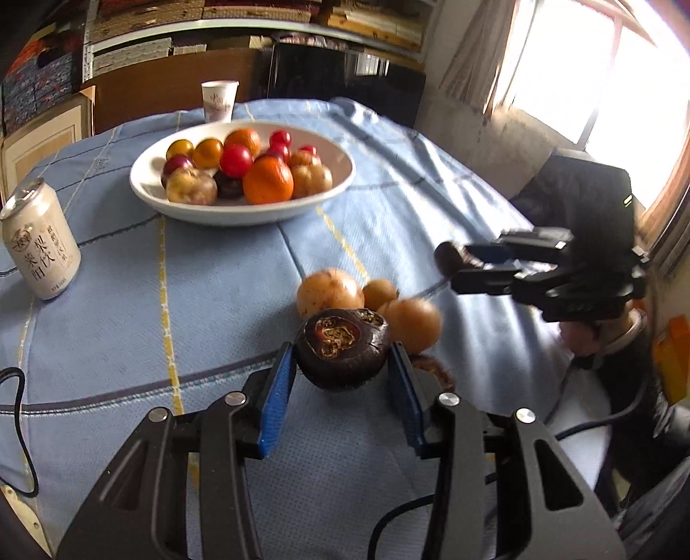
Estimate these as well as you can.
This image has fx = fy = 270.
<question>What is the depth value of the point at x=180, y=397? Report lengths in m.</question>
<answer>0.124 metres</answer>
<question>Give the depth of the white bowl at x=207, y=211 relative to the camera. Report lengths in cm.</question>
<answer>17.5 centimetres</answer>
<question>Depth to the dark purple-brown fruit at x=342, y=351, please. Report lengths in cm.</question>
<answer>10.8 centimetres</answer>
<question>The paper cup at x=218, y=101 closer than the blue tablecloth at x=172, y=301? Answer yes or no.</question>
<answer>no</answer>
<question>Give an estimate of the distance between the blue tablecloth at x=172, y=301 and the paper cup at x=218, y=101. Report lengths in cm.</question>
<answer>41.8 centimetres</answer>
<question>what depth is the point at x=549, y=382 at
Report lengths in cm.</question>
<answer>17.8 centimetres</answer>
